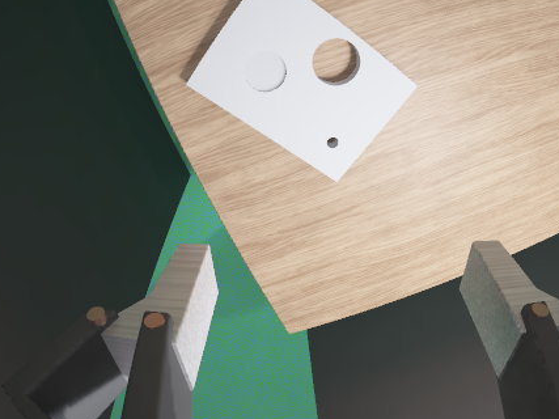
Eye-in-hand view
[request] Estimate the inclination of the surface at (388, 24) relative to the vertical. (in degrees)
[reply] 90
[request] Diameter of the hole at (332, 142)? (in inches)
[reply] 0.5
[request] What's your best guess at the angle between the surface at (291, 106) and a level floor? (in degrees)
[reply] 0
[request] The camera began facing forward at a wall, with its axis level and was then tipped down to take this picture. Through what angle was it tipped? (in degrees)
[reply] 59
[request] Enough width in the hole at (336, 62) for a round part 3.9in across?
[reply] nope
